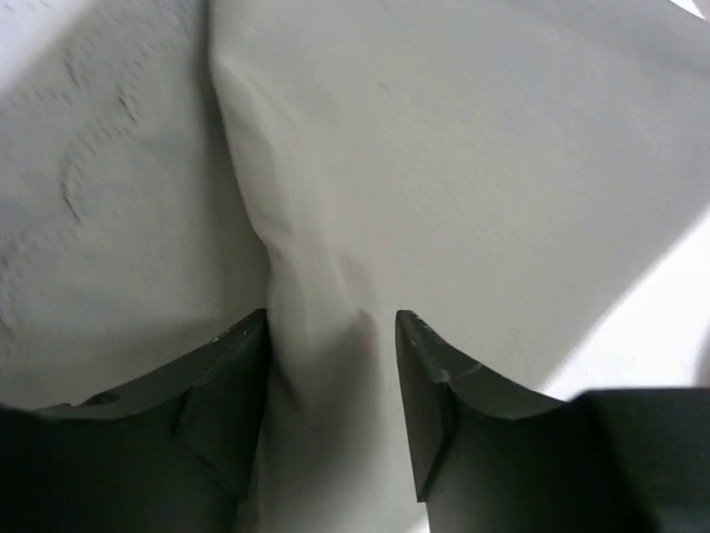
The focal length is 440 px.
**Say whether the placemat at pixel <477, 167> is less than 20 centimeters from the pincer tips. (Y/N)**
Y

